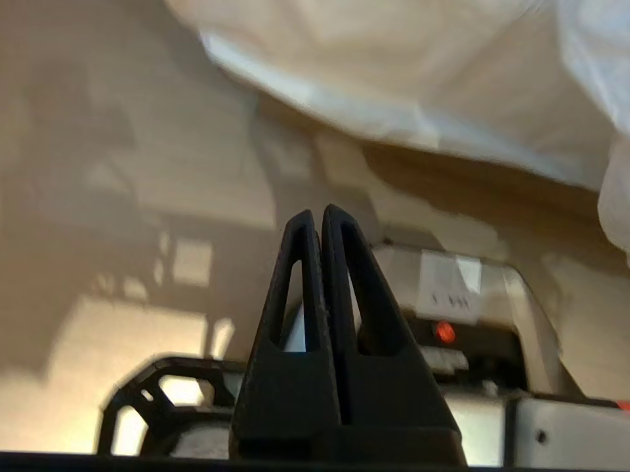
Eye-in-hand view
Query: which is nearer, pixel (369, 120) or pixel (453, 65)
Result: pixel (453, 65)
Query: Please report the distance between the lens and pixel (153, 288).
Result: 82.4 cm
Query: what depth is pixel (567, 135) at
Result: 58.7 cm
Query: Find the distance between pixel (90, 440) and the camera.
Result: 77.0 cm
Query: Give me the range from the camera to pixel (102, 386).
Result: 78.6 cm
